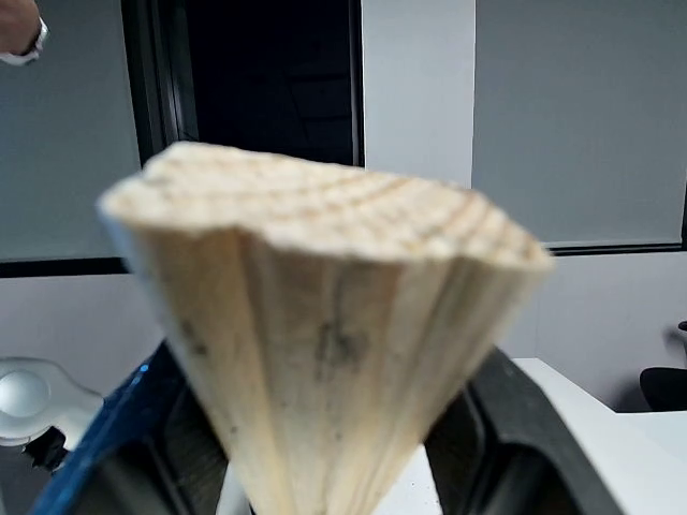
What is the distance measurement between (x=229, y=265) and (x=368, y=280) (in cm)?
2.1

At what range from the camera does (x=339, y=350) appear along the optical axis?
0.054 meters

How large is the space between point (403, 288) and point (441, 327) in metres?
0.013

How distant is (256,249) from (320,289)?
0.44 inches

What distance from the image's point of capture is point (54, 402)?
0.905 feet

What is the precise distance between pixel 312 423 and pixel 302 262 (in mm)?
31

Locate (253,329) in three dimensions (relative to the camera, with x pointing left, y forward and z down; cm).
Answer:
(1.4, 5.4, 0.9)

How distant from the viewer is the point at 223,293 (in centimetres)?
5.1

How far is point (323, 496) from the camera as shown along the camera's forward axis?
73mm

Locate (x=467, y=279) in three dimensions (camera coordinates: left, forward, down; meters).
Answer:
(-0.022, 0.055, 0.001)

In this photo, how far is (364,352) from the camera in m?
0.055

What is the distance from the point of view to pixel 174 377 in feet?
0.195

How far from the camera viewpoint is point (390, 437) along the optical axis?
66 mm

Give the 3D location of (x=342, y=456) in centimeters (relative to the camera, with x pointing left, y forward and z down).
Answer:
(-0.1, 6.6, 3.6)

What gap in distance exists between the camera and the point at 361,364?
0.183ft

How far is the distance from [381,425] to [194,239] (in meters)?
0.048

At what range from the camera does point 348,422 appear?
0.200ft
